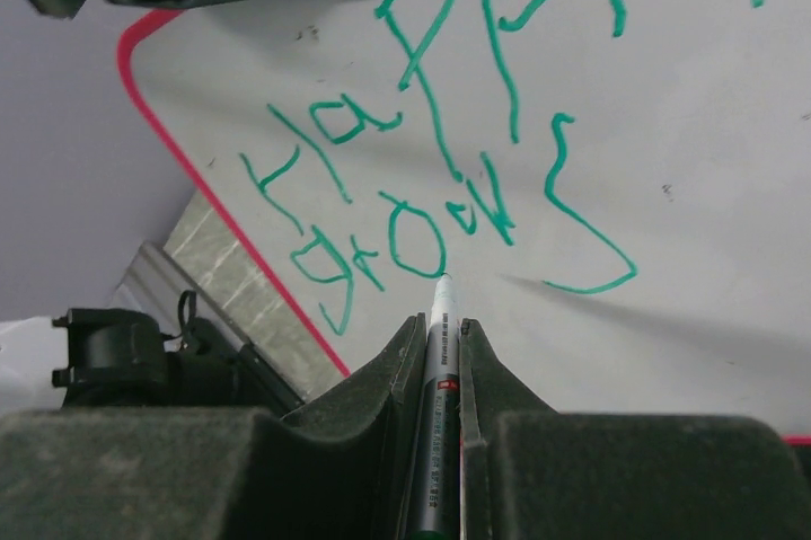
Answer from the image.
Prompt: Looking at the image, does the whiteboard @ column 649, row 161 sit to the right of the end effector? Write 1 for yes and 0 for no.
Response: 1

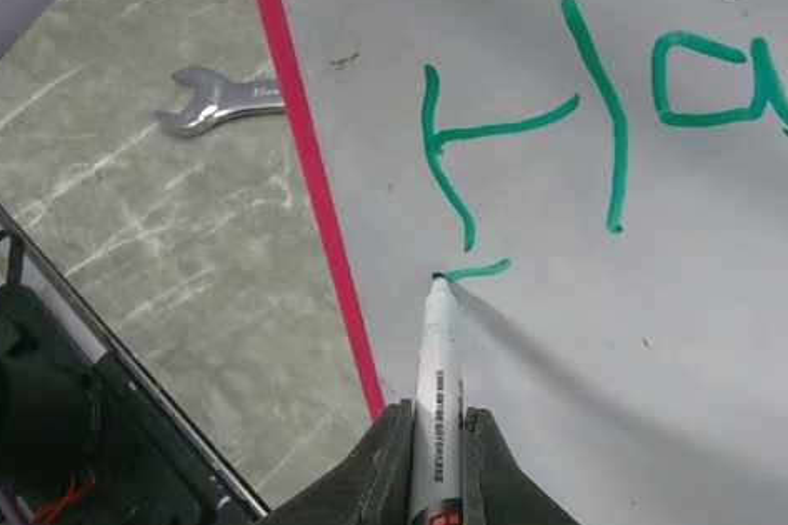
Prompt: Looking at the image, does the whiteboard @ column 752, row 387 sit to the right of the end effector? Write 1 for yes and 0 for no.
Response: 1

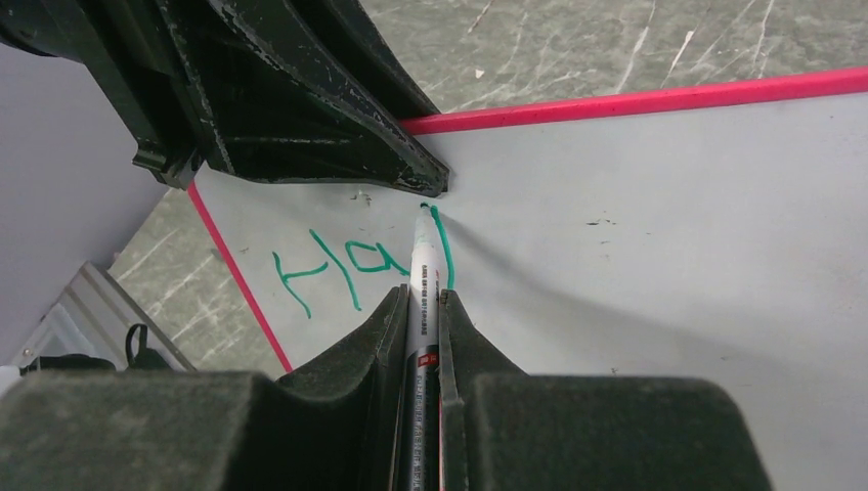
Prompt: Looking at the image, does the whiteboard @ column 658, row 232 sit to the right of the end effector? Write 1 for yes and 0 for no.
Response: 1

